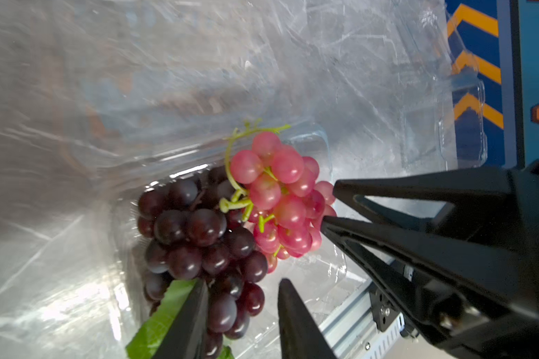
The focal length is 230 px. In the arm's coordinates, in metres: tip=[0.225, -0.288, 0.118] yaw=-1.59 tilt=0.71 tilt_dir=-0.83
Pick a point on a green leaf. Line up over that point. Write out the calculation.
Green leaf: pixel (144, 344)
Where the gripper would land: (204, 256)
Gap right in the picture ≈ -0.031 m
Gap up in the picture ≈ -0.037 m
Picture right, in the arm's axes = (cos(yaw), sin(yaw)) = (cos(-1.59), sin(-1.59)) = (-0.019, -1.000)
Picture up, in the arm's axes = (-sin(yaw), cos(yaw)) = (1.000, -0.019)
Move = gap right × picture right + gap up × picture up = -0.031 × (-0.019, -1.000) + (-0.037) × (1.000, -0.019) = (-0.036, 0.032) m
Target = tip + move = (0.225, -0.288) + (-0.036, 0.032) = (0.189, -0.256) m
Length of the move = √((-0.036)² + 0.032²) = 0.048 m
Already lined up (within 0.02 m)? 0.048 ≥ 0.02, so no
